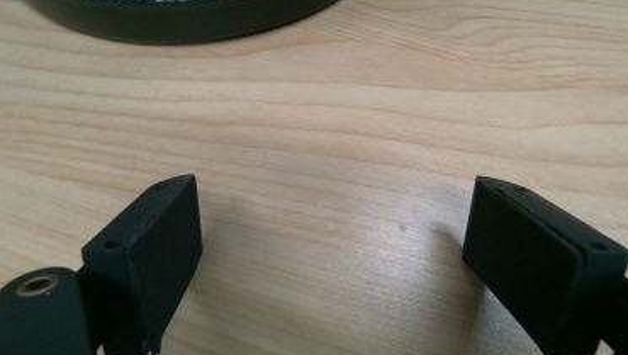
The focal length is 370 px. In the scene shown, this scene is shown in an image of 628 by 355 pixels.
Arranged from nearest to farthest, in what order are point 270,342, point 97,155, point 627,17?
point 270,342
point 97,155
point 627,17

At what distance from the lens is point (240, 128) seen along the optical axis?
13.5 centimetres

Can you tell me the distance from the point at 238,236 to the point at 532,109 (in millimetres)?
118

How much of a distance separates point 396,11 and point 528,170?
0.287ft

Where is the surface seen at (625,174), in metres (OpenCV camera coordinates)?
(0.108, -0.001, 0.130)

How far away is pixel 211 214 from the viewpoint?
0.120 metres

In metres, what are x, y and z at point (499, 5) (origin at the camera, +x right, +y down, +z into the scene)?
(0.083, -0.076, 0.167)

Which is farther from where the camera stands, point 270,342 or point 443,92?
point 443,92

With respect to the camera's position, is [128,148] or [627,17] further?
[627,17]

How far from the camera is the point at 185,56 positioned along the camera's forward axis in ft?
0.492

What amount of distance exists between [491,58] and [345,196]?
0.089 m

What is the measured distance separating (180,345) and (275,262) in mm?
36

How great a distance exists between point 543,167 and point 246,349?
0.115 meters

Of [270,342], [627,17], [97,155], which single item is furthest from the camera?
[627,17]

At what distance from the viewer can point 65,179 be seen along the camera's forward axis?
0.123 metres

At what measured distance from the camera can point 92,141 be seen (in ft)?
0.428

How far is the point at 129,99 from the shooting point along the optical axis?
139 mm

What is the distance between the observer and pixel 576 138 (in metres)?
0.136

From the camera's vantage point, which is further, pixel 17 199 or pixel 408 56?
pixel 408 56

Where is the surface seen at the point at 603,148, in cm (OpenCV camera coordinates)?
(10.4, -1.0, 13.4)

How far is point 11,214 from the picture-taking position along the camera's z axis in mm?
117

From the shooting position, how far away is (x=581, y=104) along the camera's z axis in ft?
0.464

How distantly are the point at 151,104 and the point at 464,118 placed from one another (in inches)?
4.62
